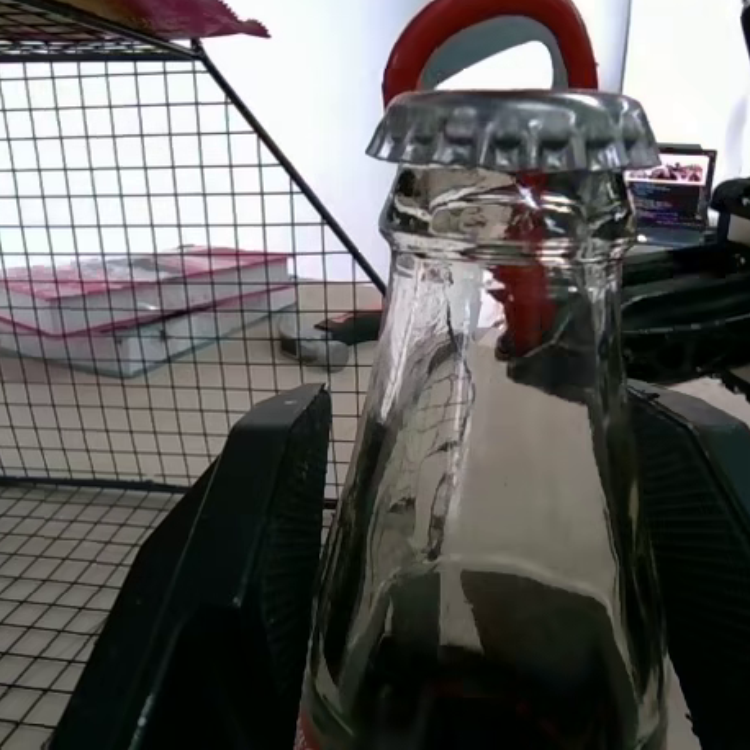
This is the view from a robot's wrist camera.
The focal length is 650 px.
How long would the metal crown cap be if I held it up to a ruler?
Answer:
Estimated 0.032 m.
